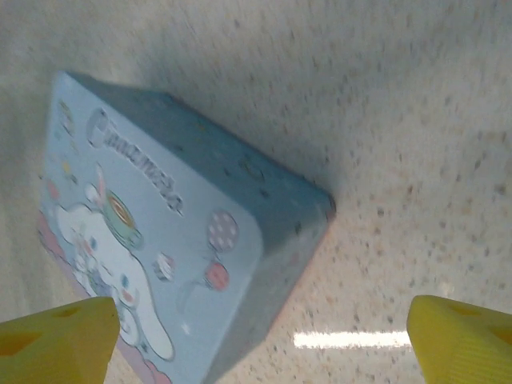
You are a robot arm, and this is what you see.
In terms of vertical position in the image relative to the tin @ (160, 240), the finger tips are further down.
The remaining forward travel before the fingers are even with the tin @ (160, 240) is 53 millimetres.
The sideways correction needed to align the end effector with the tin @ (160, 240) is 47 millimetres to the left.
